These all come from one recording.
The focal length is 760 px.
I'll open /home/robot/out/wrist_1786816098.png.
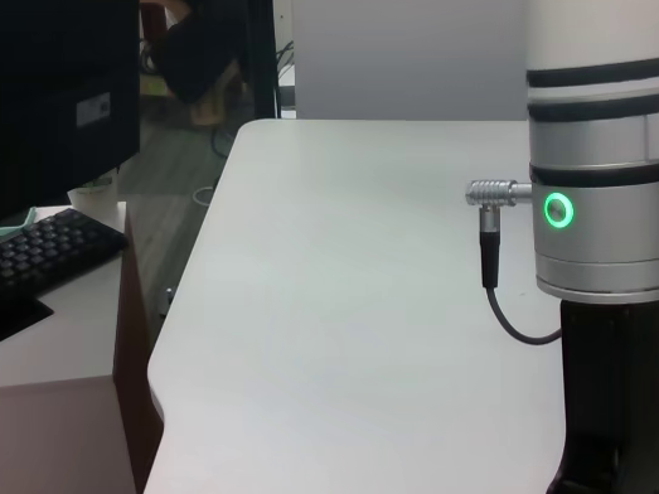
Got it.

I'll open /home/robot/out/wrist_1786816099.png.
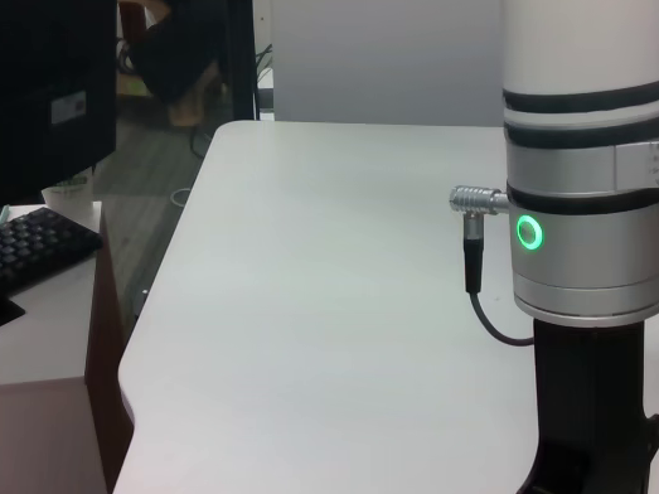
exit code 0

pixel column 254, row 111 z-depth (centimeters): 133.0
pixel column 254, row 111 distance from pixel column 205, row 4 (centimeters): 116.0
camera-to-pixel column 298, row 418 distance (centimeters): 44.8
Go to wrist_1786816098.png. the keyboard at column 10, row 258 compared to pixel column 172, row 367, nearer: pixel column 172, row 367
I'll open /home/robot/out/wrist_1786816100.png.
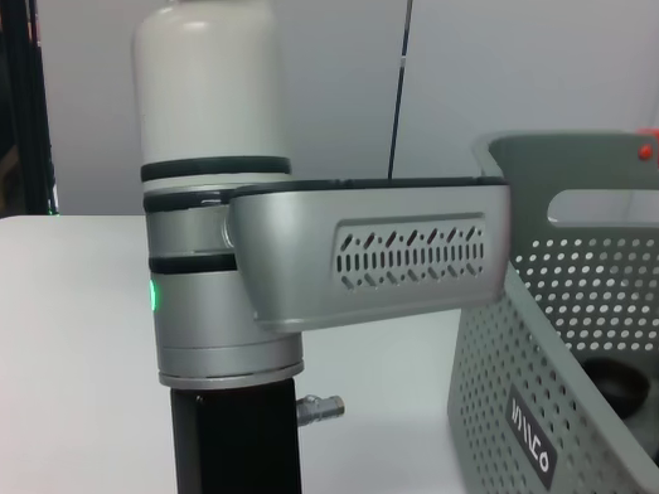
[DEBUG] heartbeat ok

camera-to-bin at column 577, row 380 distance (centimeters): 30.3
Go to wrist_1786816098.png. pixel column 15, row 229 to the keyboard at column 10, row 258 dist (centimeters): 9.1
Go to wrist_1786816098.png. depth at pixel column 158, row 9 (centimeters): 257.3
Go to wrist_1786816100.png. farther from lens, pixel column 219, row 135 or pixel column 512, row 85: pixel column 512, row 85
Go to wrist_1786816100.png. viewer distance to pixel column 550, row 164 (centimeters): 47.5
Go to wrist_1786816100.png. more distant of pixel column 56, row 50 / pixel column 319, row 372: pixel column 56, row 50
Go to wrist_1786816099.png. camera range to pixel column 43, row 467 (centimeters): 84.3
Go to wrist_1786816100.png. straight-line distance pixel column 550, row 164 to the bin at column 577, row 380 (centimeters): 20.5
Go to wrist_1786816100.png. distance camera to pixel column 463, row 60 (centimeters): 85.5
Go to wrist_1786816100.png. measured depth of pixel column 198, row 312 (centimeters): 24.1
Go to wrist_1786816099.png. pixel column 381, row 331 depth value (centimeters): 51.4
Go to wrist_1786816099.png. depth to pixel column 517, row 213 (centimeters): 30.3
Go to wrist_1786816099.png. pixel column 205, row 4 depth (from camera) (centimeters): 234.9
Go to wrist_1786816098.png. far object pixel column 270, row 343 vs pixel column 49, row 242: pixel column 49, row 242
